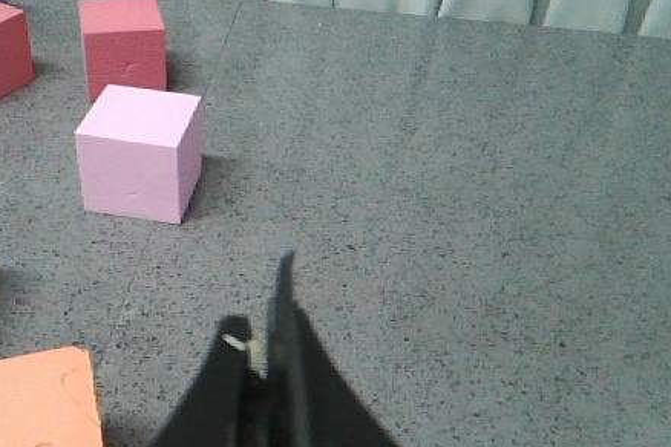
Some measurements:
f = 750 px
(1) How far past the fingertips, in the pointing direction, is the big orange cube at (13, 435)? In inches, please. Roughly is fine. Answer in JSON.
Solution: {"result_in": 5}
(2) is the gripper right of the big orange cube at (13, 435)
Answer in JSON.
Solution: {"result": true}
